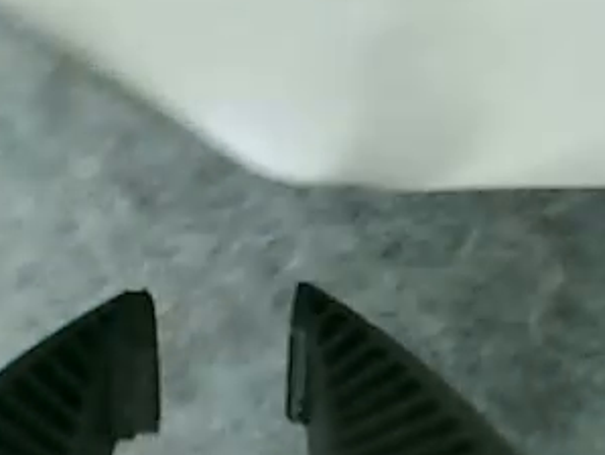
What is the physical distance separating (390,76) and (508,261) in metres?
0.046

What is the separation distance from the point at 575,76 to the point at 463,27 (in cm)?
2.1

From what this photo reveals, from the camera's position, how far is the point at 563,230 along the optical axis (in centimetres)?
16.4

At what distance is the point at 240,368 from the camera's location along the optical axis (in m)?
0.174

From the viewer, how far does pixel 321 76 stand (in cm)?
13.7

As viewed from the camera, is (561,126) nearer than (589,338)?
Yes

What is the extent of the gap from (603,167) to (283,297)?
5.8 cm

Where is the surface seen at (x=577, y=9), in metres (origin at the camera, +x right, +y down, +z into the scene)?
(0.040, -0.032, 0.136)

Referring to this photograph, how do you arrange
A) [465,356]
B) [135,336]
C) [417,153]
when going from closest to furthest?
1. [135,336]
2. [417,153]
3. [465,356]

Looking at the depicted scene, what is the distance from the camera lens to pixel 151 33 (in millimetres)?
128

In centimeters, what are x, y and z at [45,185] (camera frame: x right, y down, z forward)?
(-4.1, -0.6, 14.2)

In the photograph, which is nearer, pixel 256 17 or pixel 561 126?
pixel 256 17

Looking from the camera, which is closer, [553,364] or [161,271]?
[161,271]

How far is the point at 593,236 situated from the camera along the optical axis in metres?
0.166

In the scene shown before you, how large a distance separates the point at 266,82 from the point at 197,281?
0.041 metres

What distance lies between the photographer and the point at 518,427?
19.7 cm

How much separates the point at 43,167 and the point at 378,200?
2.16 inches

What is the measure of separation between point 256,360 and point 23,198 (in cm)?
5.6

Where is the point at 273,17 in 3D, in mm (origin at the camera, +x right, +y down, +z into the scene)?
(-4, -30, 130)

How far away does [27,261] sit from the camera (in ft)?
0.496

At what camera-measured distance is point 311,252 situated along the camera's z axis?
15.9 cm

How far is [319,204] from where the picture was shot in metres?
0.152

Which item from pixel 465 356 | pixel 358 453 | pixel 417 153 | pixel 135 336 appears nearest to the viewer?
pixel 358 453
